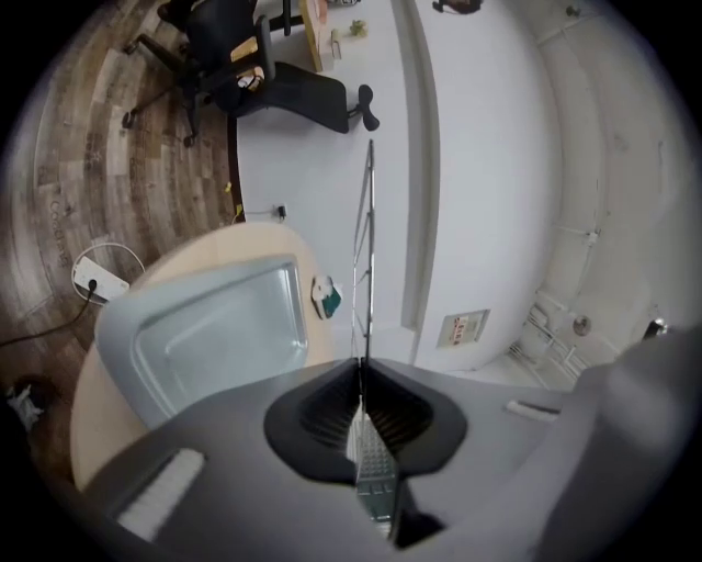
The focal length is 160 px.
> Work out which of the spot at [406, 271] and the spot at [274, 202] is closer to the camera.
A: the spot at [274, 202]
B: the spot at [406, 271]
A
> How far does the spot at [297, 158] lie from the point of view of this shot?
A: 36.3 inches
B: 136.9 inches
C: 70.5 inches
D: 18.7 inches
A
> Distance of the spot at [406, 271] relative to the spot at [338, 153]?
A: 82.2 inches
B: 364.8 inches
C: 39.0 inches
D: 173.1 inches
C
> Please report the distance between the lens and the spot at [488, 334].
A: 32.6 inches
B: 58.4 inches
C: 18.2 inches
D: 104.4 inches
B
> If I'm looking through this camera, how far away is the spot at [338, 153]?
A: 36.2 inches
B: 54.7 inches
A
